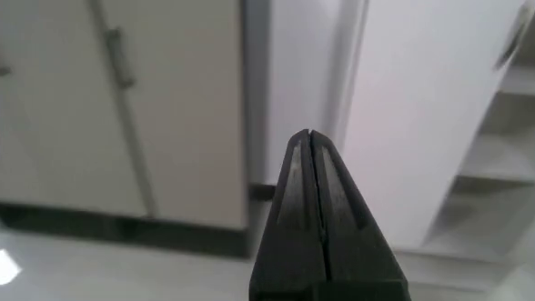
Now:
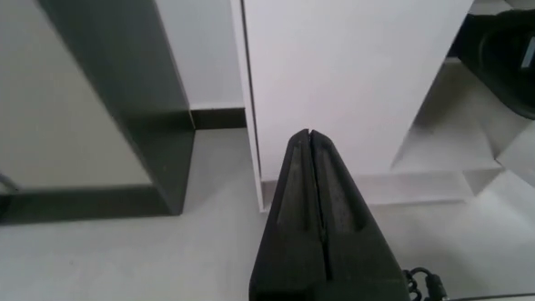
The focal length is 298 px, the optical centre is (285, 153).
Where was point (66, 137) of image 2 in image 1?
[208, 182]
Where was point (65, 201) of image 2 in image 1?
[174, 230]
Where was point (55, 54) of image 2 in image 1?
[228, 133]
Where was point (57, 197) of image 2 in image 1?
[168, 226]
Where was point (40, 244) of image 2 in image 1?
[153, 259]
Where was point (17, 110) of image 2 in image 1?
[189, 162]
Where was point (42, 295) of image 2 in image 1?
[154, 298]
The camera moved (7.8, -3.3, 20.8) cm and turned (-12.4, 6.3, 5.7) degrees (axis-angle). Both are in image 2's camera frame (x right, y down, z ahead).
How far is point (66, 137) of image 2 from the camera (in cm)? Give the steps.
In image 1: (208, 182)
Lens distortion: small
Without the rotation = (208, 182) rotated by (12.4, -6.3, -5.7) degrees = (172, 127)
Parallax in x = 172 − 66 = 106 px
Pixels from centre = 172 − 285 = -113 px
Depth = (focal length × move right − pixels from centre × move ahead) / parallax = (298 × 7.8 − (-113) × 20.8) / 106 = (2324.4 − (-2350.4)) / 106 = 4674.8 / 106 = 44.1 cm
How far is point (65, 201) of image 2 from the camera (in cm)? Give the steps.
In image 1: (174, 230)
Lens distortion: small
Without the rotation = (174, 230) rotated by (12.4, -6.3, -5.7) degrees = (145, 178)
Parallax in x = 145 − 65 = 80 px
Pixels from centre = 145 − 285 = -140 px
Depth = (focal length × move right − pixels from centre × move ahead) / parallax = (298 × 7.8 − (-140) × 20.8) / 80 = (2324.4 − (-2912)) / 80 = 5236.4 / 80 = 65.5 cm
